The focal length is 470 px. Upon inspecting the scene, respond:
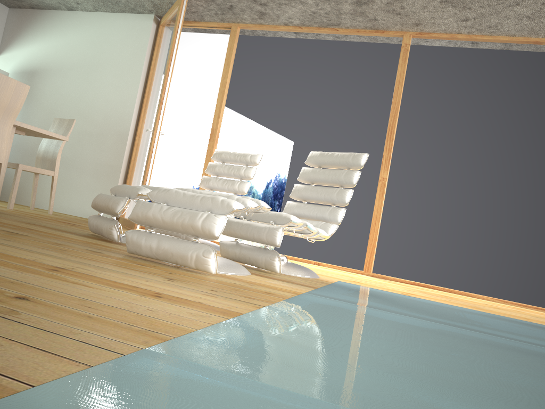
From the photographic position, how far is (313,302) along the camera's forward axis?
204 centimetres

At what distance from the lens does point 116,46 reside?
556 centimetres

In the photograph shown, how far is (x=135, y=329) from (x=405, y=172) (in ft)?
12.7

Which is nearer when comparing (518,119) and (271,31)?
(518,119)

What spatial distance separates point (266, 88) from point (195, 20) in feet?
4.03

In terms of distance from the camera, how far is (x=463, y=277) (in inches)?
169

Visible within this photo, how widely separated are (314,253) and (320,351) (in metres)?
3.54

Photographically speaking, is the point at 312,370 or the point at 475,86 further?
the point at 475,86

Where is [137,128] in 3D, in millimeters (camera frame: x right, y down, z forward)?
(-1553, -710, 5429)

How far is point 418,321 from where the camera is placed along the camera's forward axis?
2.05 m

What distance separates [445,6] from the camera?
4.11 meters

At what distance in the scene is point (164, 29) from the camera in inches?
207

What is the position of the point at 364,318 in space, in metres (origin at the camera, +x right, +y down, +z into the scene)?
(0.37, 0.51, 1.87)

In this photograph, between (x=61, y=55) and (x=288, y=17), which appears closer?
(x=288, y=17)

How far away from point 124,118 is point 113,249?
3.07 meters

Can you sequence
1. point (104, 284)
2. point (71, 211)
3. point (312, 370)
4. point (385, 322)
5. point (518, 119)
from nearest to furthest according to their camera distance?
1. point (312, 370)
2. point (104, 284)
3. point (385, 322)
4. point (518, 119)
5. point (71, 211)

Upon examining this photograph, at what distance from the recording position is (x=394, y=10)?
435cm

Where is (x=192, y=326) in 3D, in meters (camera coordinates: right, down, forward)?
(-0.21, 0.35, 1.21)

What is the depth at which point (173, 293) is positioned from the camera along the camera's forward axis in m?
1.63

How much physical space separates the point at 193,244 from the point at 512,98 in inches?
138

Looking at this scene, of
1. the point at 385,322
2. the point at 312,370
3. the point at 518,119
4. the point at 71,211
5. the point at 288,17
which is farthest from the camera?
the point at 71,211

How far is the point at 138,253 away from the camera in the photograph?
2435 millimetres

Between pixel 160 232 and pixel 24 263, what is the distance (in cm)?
228
